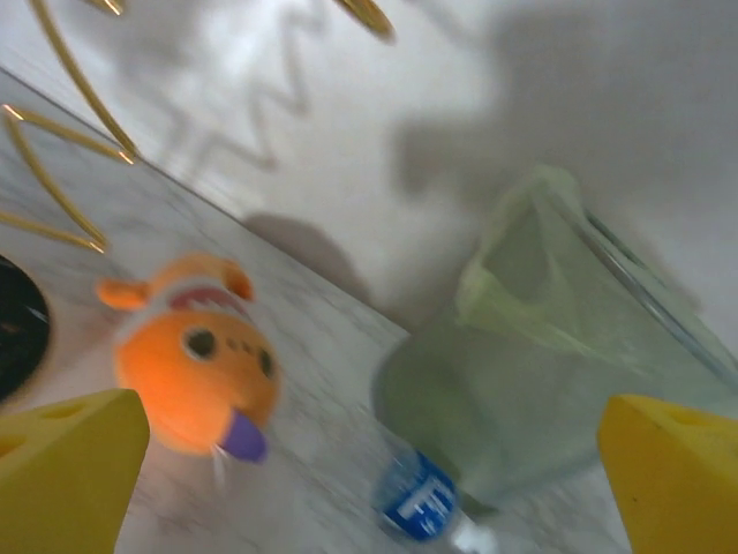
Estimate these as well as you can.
Relative to the camera, the bin near [542, 381] sits at a depth of 36.3 cm.
The blue-labelled bottle near [421, 496] is at a depth of 36.7 cm.
In this image, the depth of point [412, 320] is roughly 65.9 cm.
Measured from the camera, the farther of point [377, 342] and point [647, 522] is point [377, 342].
The distance from point [476, 135] to the blue-labelled bottle near [421, 496] is 37.0 cm.
